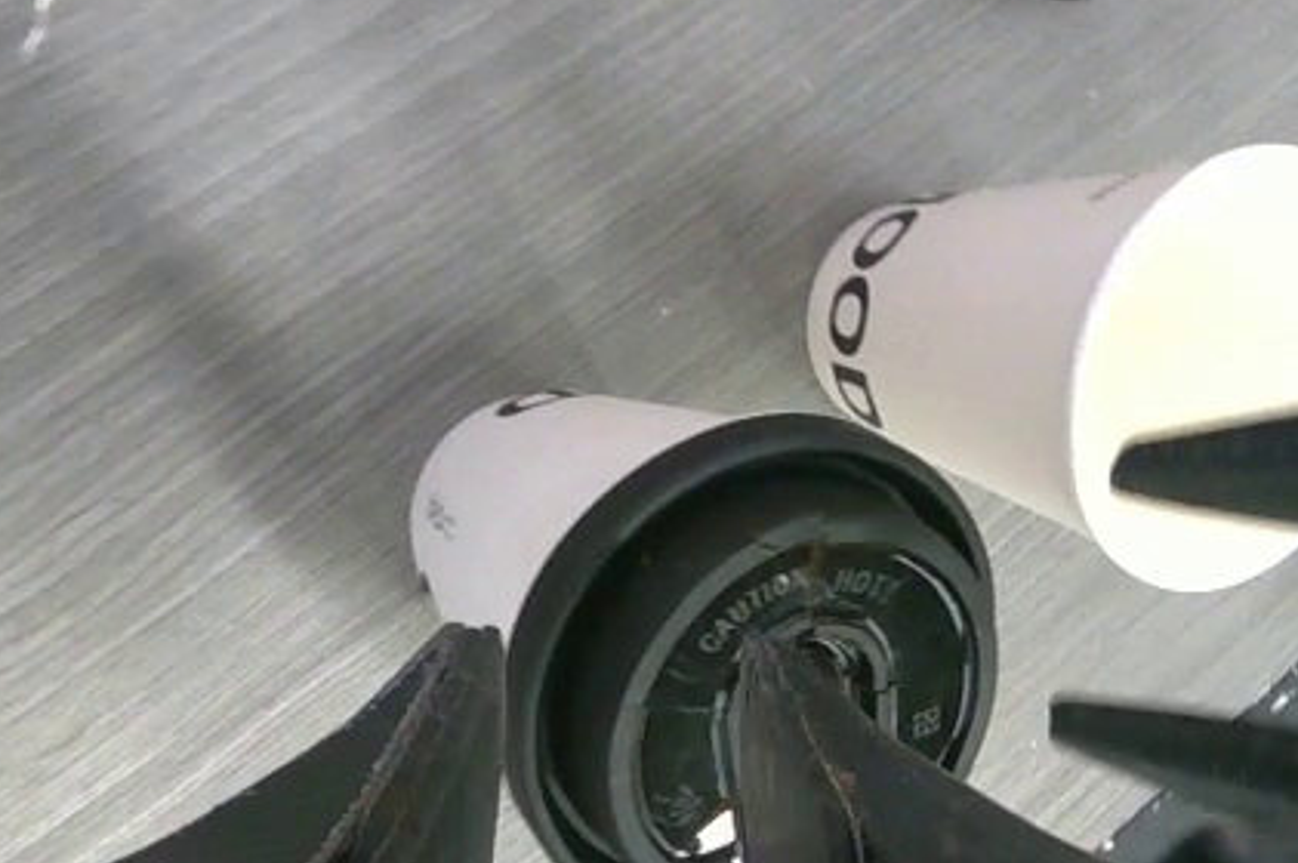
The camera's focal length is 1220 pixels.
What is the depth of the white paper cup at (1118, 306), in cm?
23.0
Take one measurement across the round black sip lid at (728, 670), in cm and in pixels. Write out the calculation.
Physical size ~ 8.5 cm
Edges: (524, 814), (961, 508)
Size in the image = sqrt((961 - 524)**2 + (814 - 508)**2) = 533 px
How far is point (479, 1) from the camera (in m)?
0.261
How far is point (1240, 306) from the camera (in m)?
0.230
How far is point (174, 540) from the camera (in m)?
0.260
